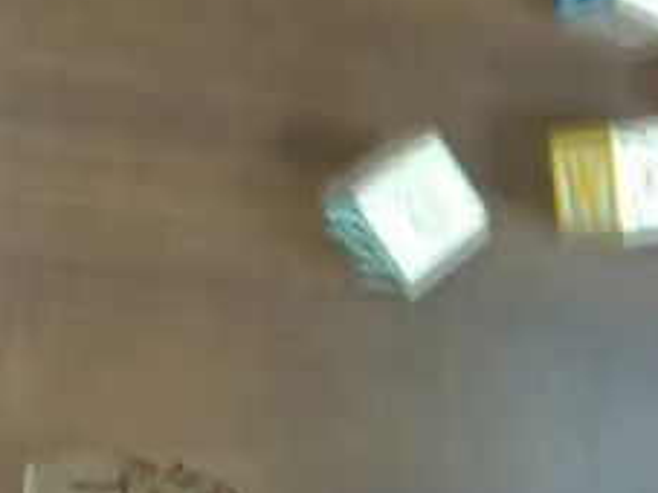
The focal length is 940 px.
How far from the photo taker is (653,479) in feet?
1.085

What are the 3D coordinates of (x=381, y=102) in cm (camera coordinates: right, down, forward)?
(1.5, -4.3, 29.0)

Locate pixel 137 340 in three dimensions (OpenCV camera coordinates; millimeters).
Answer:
(-55, 27, 265)

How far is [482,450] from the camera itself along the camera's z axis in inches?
12.07

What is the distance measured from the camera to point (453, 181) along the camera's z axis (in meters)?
0.262

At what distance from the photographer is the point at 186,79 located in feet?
0.877

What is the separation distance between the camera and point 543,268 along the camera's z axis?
313 mm

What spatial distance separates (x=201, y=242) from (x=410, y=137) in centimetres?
7.2

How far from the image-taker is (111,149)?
26.1 centimetres

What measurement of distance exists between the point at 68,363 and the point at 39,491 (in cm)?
16.4

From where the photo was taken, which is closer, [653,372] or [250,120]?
[250,120]

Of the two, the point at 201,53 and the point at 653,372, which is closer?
the point at 201,53

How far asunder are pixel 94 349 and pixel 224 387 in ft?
0.132

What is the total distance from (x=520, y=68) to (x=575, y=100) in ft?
0.071

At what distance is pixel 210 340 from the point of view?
0.895 feet

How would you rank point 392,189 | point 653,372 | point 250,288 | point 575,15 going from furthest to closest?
1. point 653,372
2. point 575,15
3. point 250,288
4. point 392,189

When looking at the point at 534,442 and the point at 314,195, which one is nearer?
the point at 314,195

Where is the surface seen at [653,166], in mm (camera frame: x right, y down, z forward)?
(91, -23, 284)

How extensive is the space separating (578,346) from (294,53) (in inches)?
5.22

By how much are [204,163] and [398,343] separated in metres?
0.082

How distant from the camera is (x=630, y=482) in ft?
1.074

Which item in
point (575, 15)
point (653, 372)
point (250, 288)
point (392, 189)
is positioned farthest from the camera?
point (653, 372)

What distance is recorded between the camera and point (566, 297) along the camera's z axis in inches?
12.47
